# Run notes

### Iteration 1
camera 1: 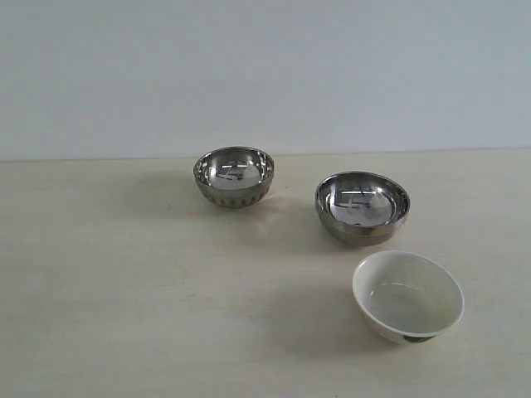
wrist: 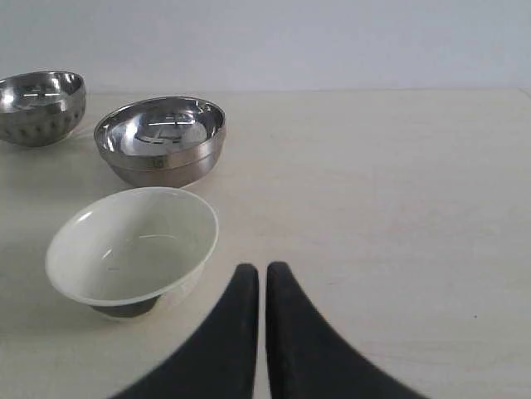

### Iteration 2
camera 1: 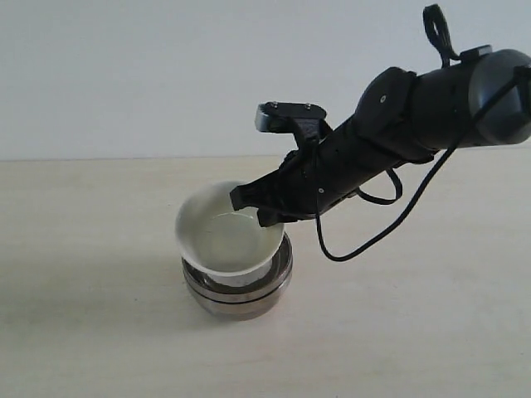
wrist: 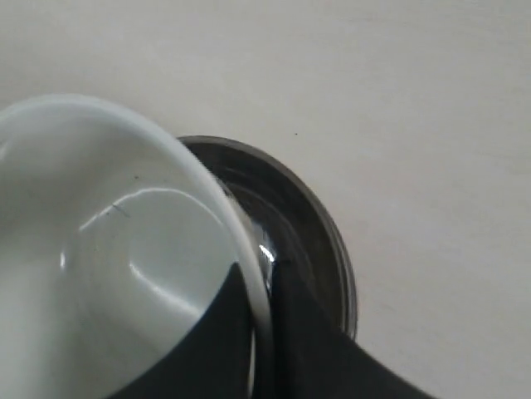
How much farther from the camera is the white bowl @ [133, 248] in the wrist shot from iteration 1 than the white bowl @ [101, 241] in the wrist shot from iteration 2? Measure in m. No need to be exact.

0.24m

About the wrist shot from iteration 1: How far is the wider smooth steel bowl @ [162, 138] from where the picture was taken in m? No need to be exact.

0.50m

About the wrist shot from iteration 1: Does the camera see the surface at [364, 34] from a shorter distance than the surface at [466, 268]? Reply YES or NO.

NO

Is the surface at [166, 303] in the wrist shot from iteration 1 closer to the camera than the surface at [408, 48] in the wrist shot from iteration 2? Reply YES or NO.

NO

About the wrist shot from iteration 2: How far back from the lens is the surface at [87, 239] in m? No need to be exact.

0.15m

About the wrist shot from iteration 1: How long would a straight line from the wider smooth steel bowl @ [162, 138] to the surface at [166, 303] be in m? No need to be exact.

0.24m

